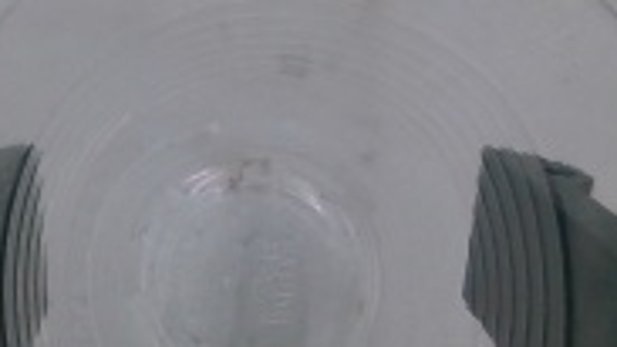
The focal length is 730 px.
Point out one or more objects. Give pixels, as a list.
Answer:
- clear cup (305,240)

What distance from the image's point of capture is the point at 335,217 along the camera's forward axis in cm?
18.1

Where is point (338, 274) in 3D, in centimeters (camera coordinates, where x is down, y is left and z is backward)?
(2.4, -0.6, -17.7)

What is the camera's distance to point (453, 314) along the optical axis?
0.587 ft

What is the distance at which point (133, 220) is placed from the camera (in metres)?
0.176

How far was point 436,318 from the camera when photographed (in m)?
0.178

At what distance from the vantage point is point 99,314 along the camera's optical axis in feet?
0.551

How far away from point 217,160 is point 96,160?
3.1 centimetres

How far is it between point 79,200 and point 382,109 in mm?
81

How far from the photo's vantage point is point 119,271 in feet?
0.563

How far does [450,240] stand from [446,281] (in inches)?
0.39

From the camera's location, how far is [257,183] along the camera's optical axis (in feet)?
0.594

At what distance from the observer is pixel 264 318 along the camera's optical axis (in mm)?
172

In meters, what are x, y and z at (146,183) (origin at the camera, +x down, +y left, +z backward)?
(0.003, 0.041, -0.180)
